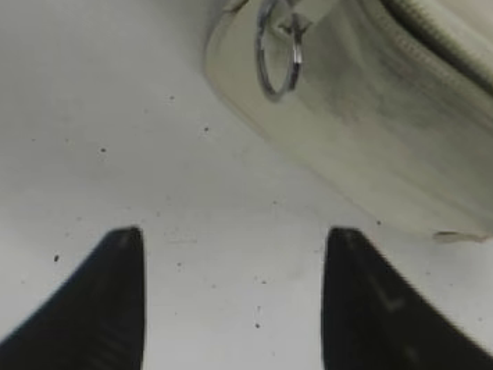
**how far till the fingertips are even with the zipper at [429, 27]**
4.5 cm from the fingertips.

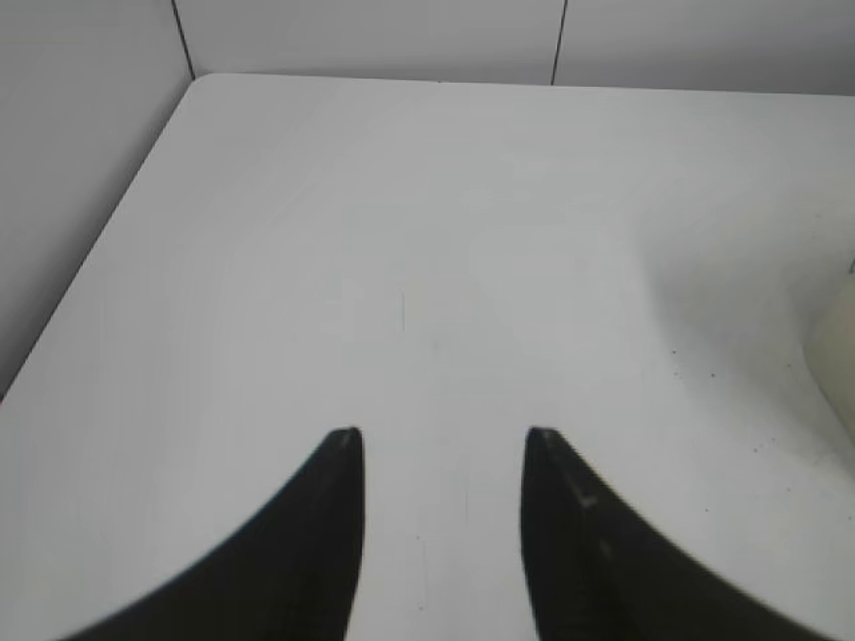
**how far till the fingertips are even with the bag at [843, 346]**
26.8 cm from the fingertips.

